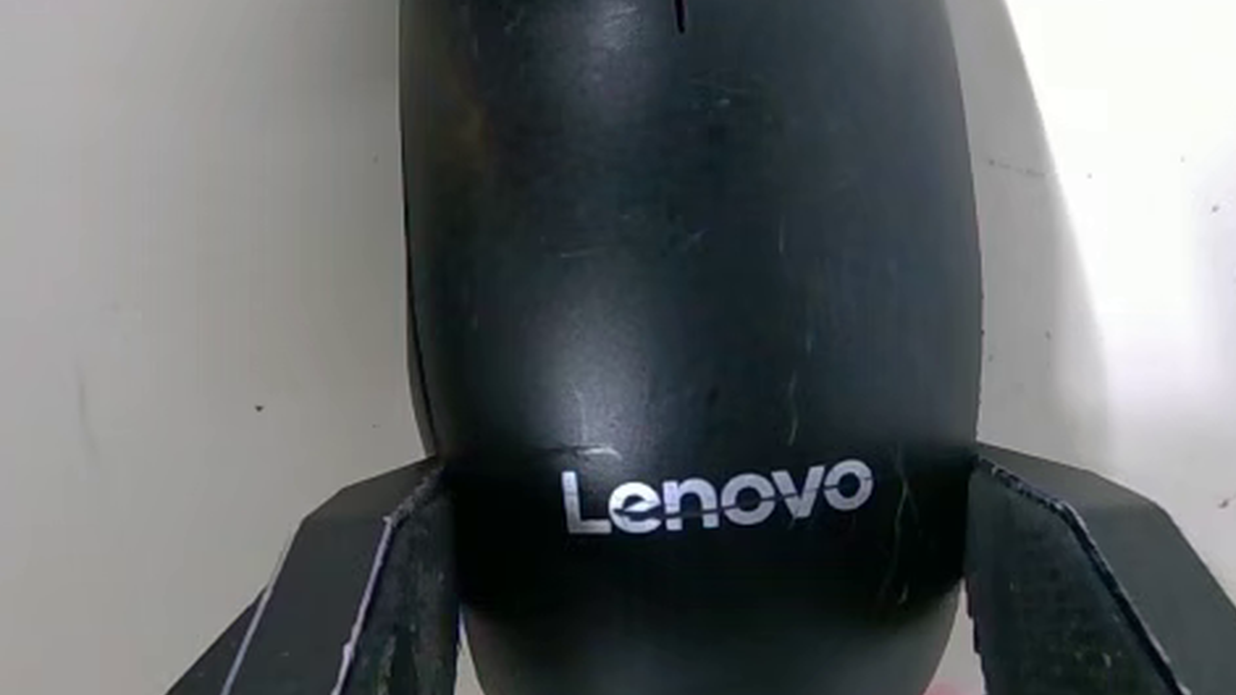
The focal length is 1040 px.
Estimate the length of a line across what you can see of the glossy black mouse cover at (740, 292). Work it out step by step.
True span ~ 5.4 cm
Edges: (409, 307), (976, 283)
Apparent span = sqrt((976 - 409)**2 + (307 - 283)**2) = 568 px
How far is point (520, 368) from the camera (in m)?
0.09
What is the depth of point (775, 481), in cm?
8.5
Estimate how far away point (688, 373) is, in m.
0.09
